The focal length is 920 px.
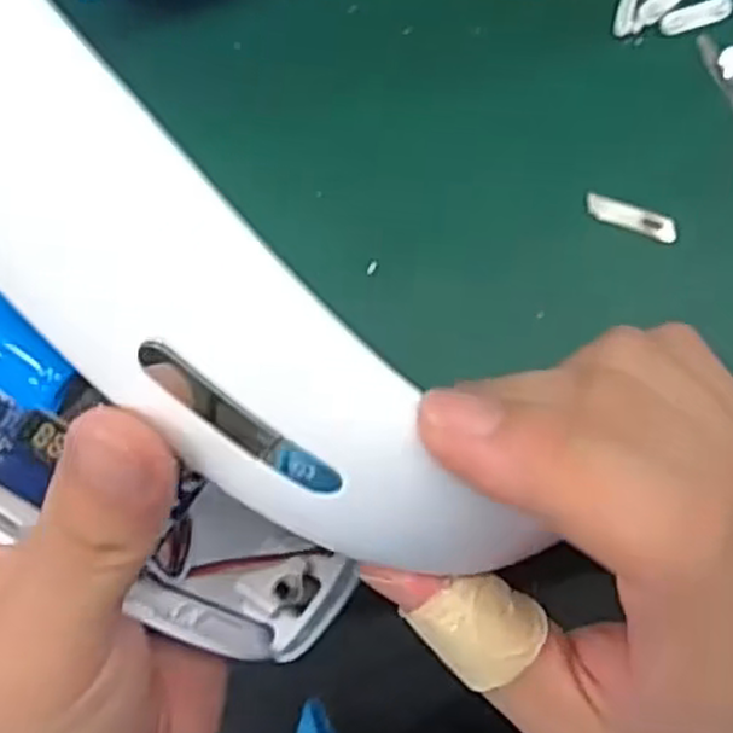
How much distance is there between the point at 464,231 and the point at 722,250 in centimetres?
10.2

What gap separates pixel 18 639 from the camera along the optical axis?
0.578 feet

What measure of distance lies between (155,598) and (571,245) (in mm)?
230

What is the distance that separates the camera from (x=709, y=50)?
14.45 inches

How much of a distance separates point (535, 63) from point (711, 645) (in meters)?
0.288

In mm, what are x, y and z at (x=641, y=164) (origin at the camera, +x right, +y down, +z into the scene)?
(111, -80, 367)

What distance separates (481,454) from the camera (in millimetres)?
144

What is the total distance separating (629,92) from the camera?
0.371 meters

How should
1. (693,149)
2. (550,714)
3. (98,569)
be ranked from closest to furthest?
(98,569)
(550,714)
(693,149)

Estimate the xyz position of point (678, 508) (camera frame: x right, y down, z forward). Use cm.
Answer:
(4.9, 2.2, 14.0)

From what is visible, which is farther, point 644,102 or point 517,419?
point 644,102

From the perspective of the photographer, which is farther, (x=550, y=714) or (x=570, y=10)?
(x=570, y=10)

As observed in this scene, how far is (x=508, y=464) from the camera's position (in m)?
0.143

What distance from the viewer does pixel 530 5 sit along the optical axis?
0.384 metres

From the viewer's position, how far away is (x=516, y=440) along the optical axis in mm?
144

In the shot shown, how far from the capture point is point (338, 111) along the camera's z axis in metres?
0.384

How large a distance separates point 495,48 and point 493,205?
0.067 meters

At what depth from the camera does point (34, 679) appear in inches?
7.02

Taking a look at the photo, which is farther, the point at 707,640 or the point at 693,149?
the point at 693,149

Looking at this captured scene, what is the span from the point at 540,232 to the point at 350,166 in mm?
82

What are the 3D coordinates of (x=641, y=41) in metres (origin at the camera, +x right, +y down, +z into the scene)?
(0.112, -0.131, 0.373)

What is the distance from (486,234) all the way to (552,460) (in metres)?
0.241

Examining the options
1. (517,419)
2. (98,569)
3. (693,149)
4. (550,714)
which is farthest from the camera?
(693,149)
